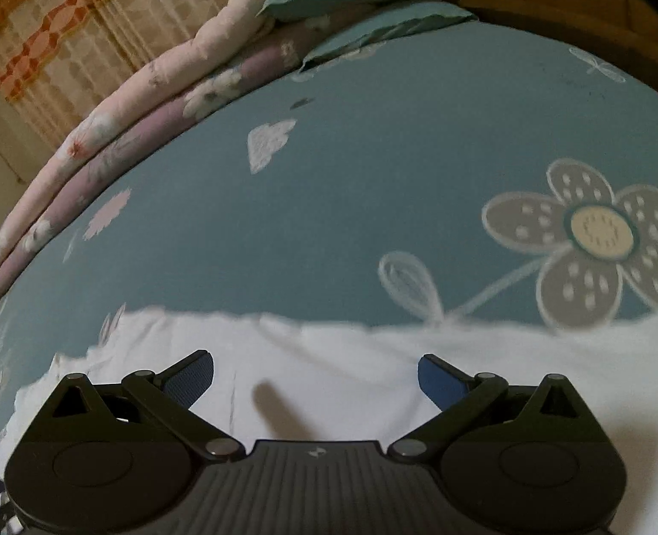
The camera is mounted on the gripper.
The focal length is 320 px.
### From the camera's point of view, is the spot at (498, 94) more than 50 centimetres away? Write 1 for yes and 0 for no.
0

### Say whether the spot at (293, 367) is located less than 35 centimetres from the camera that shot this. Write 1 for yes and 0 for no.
1

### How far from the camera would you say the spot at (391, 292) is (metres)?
roughly 0.183 metres

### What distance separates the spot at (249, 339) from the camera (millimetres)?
roughly 188 millimetres

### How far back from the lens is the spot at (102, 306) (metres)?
roughly 0.308 metres

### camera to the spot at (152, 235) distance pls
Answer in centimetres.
roughly 35.5 centimetres

